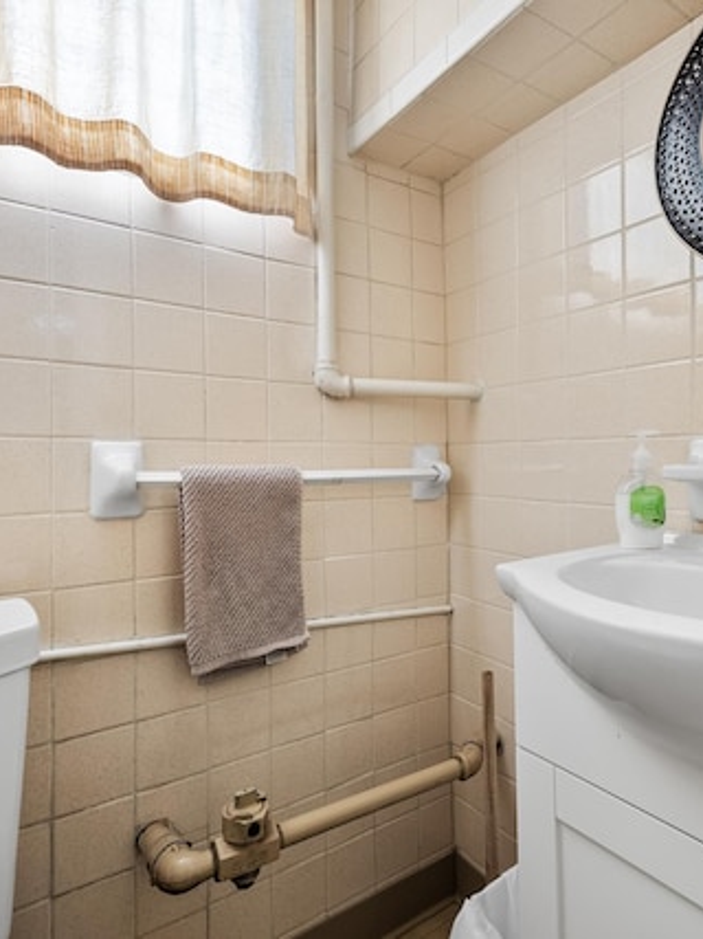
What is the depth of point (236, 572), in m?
0.971
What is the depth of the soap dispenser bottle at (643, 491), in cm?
82.8
